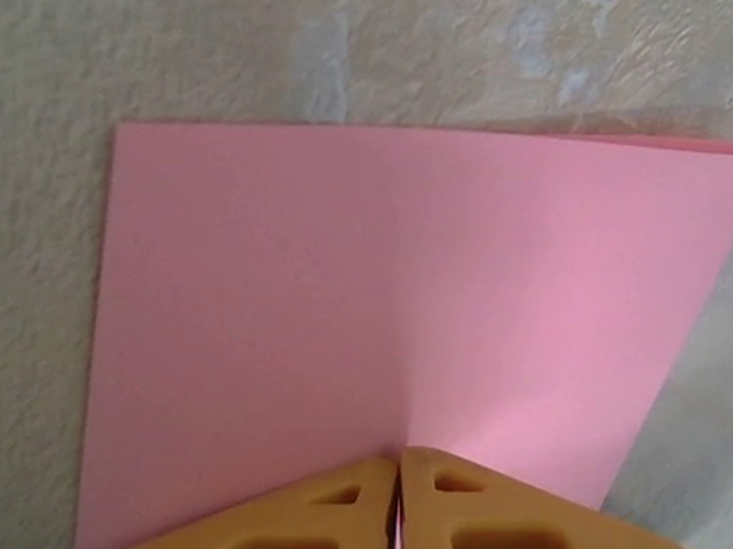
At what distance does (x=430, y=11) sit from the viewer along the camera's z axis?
0.202 feet

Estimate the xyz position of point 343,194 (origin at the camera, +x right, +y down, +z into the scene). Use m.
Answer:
(-0.002, -0.007, 0.066)

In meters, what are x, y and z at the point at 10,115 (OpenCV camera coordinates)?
(-0.023, -0.010, 0.046)

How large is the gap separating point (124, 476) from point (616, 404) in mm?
84

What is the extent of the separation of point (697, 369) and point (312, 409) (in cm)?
9.8

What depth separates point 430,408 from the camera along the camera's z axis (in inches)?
3.56

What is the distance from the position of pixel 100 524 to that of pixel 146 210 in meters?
0.032

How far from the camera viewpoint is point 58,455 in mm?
63

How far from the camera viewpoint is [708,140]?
4.01 inches

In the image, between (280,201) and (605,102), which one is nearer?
(280,201)

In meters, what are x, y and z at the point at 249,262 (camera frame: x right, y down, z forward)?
(-0.010, -0.001, 0.064)

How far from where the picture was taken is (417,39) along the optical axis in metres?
0.062

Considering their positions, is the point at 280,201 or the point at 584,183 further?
the point at 584,183

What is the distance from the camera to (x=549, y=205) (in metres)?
0.083

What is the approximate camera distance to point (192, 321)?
0.063 m

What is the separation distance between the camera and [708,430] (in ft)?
0.554

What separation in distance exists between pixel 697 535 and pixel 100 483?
0.197 metres

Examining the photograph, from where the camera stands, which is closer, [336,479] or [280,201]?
[280,201]

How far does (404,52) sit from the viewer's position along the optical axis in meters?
0.062

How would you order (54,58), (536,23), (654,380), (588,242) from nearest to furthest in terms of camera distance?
(54,58) → (536,23) → (588,242) → (654,380)

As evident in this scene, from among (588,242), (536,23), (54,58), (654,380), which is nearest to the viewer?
(54,58)
